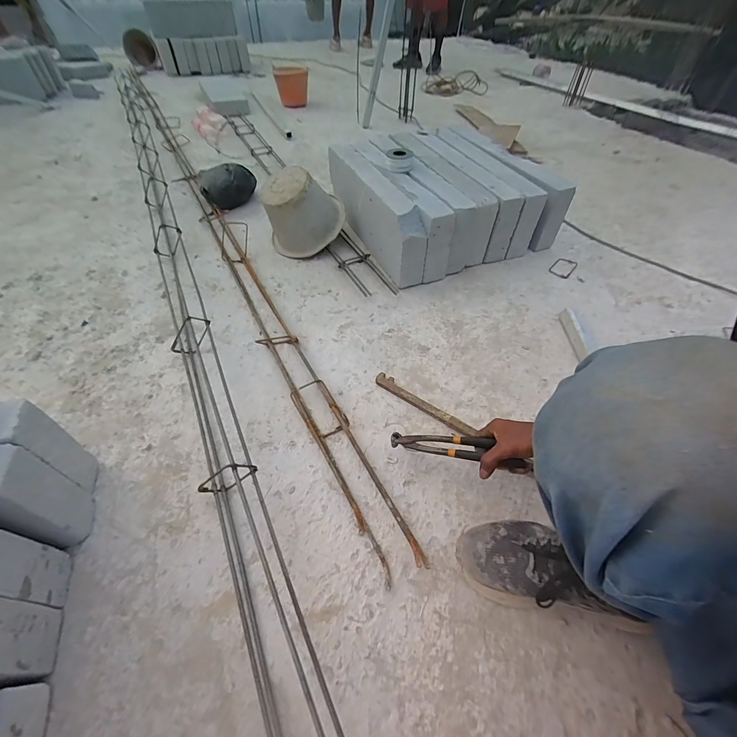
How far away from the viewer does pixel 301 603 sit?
51.7cm

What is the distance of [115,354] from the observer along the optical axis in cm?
82.6

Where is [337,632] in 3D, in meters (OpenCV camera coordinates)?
(-0.044, 0.375, 0.499)

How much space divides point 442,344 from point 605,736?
68.3 cm

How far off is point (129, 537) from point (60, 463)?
15.8 cm

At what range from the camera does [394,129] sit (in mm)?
1901

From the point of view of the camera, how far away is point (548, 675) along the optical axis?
467mm

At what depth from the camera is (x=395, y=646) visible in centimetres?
49.3

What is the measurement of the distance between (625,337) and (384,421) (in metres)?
0.65

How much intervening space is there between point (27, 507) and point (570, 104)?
9.828ft

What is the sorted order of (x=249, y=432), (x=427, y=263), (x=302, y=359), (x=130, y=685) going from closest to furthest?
1. (x=130, y=685)
2. (x=249, y=432)
3. (x=302, y=359)
4. (x=427, y=263)

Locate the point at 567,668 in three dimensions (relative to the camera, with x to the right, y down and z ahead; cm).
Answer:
(26.7, 40.3, 47.2)

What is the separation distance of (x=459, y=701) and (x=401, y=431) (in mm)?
401

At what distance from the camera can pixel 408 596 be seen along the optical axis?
1.743 feet

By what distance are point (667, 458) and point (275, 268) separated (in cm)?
104.6

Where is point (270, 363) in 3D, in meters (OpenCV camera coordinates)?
(-0.229, -0.011, 0.820)

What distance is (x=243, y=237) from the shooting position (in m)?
1.13

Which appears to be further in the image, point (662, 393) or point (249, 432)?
point (249, 432)

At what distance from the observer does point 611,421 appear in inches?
7.44

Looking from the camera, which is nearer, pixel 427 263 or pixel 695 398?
pixel 695 398

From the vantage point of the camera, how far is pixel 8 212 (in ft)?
3.96

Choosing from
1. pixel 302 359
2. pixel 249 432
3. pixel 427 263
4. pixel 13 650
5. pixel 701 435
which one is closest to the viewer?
pixel 701 435

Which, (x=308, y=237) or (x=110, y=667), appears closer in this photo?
(x=110, y=667)
